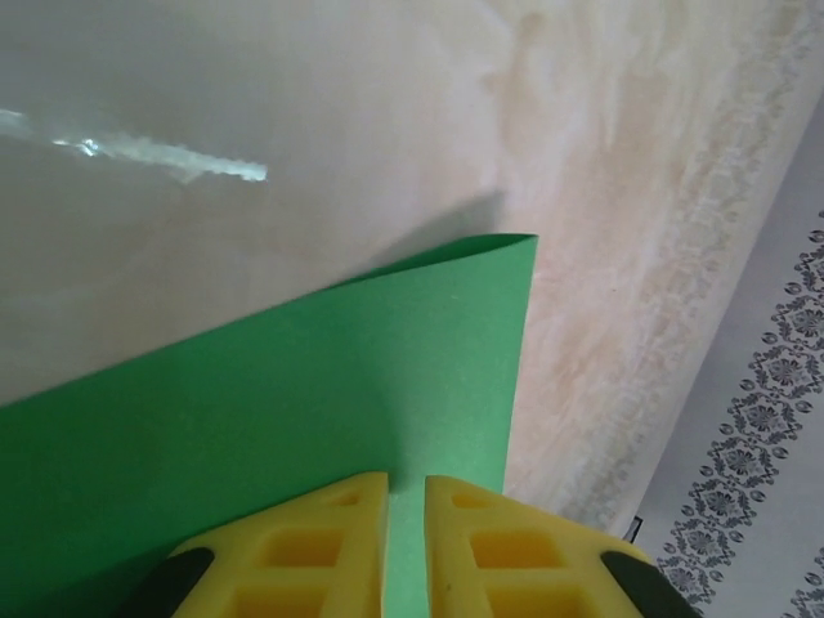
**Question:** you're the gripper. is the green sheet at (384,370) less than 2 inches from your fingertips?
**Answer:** yes

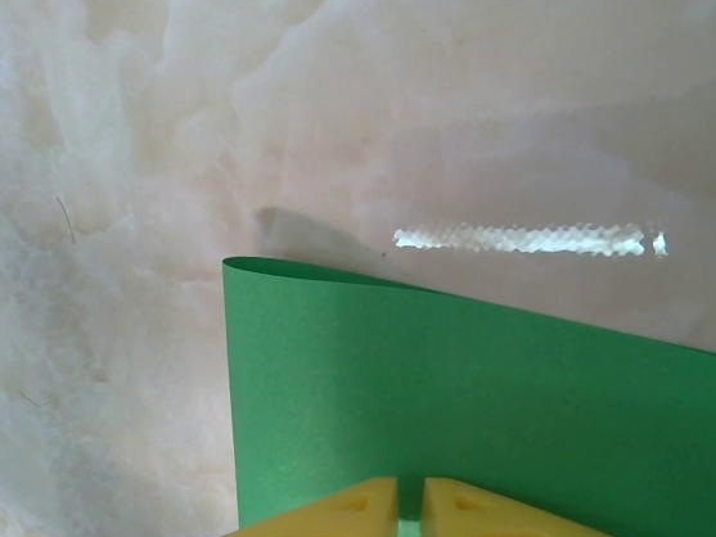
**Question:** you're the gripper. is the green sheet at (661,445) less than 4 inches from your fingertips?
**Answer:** yes

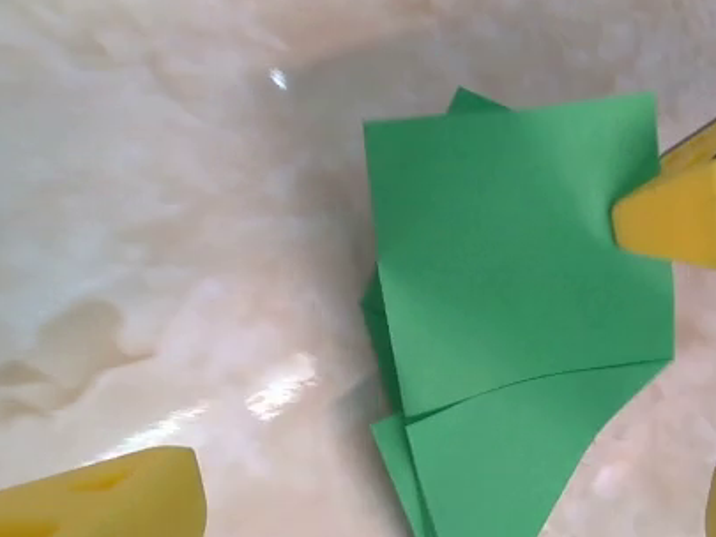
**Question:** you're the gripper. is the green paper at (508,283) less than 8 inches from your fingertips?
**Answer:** yes

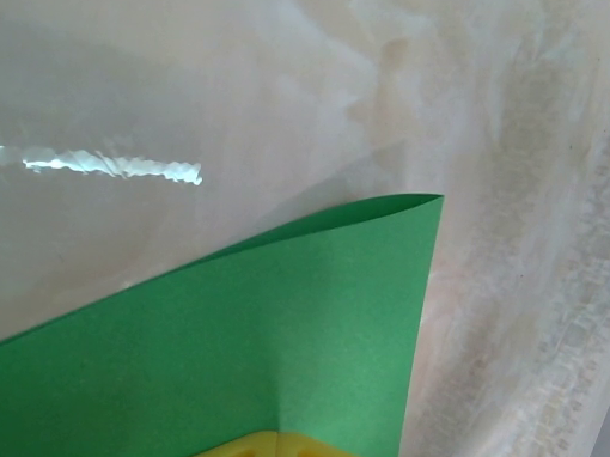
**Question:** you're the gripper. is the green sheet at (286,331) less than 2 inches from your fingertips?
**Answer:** yes

